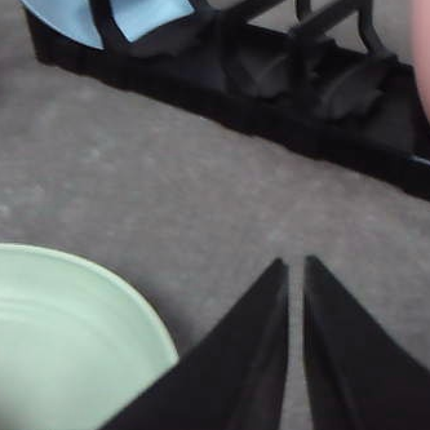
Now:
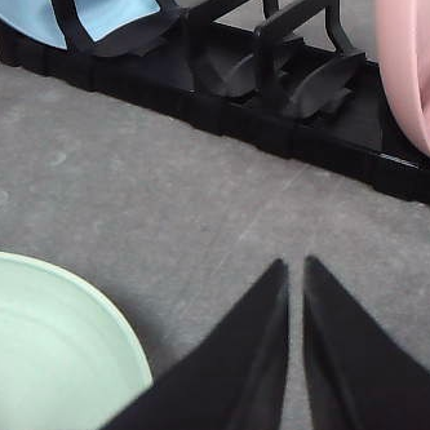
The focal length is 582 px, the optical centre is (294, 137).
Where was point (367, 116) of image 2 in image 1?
[398, 118]
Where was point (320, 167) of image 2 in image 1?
[351, 168]
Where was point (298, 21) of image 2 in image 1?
[331, 23]
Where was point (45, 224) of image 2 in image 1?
[79, 219]
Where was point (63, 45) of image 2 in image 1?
[99, 45]
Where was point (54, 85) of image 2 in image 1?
[90, 84]
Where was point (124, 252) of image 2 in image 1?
[155, 249]
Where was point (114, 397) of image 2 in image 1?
hidden
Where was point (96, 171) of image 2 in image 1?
[128, 168]
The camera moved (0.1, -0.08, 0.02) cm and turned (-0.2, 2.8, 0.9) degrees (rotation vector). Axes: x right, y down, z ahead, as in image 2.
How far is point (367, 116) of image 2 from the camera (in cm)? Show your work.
Same point in image 1: (398, 118)
Lens distortion: small
Corrected for the turn = (398, 118) rotated by (0.2, -2.8, -0.9) degrees = (369, 115)
Parallax in x = 369 - 367 = 2 px, too small to triangulate
Depth: about 39.3 cm
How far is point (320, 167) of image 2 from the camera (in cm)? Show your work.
Same point in image 1: (351, 168)
Lens distortion: small
Corrected for the turn = (351, 168) rotated by (0.2, -2.8, -0.9) degrees = (323, 165)
Parallax in x = 323 - 320 = 3 px, too small to triangulate
Depth: about 34.8 cm
